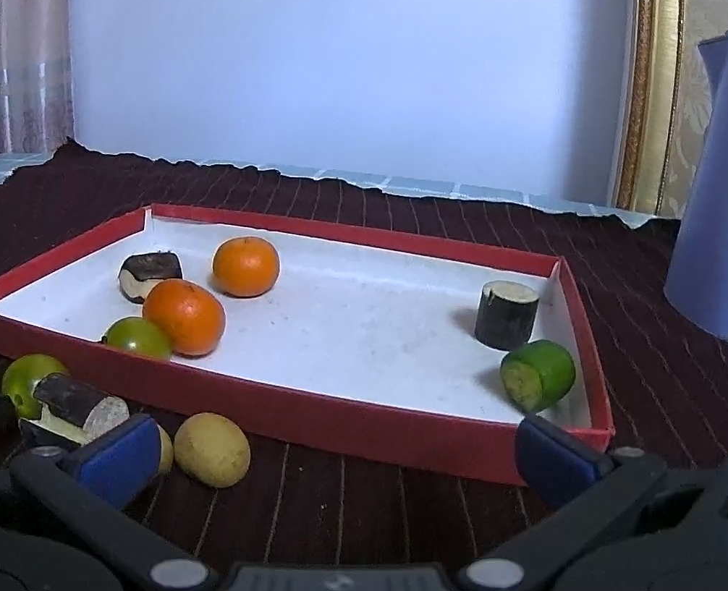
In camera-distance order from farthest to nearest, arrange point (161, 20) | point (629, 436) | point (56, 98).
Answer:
point (56, 98) > point (161, 20) > point (629, 436)

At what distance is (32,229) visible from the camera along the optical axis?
0.434 m

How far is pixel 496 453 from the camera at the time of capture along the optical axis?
191 millimetres

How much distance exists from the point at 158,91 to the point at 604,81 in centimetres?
87.8

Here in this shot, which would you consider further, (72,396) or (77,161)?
(77,161)

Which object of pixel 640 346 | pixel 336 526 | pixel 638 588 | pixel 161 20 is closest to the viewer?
pixel 638 588

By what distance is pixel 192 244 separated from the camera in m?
0.395

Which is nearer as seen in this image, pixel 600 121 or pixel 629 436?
pixel 629 436

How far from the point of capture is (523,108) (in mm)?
822

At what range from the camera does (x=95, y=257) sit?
0.341 metres

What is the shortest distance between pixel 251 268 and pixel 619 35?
0.734 metres

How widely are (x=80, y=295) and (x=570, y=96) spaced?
0.770 m

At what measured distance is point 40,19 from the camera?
3.280 feet

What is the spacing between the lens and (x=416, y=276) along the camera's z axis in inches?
14.36

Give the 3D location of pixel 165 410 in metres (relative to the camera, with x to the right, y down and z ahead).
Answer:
(-0.088, 0.052, 0.225)

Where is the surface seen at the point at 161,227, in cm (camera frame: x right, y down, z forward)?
(-15.7, -5.3, 39.5)

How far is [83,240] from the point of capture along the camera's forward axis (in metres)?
0.332

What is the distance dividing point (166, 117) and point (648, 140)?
3.043 feet

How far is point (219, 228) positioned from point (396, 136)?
0.599m

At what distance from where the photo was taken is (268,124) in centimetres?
98.7

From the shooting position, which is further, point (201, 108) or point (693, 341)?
point (201, 108)

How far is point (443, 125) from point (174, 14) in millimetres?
607

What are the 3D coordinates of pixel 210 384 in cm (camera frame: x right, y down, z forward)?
(-6.0, 3.5, 20.6)
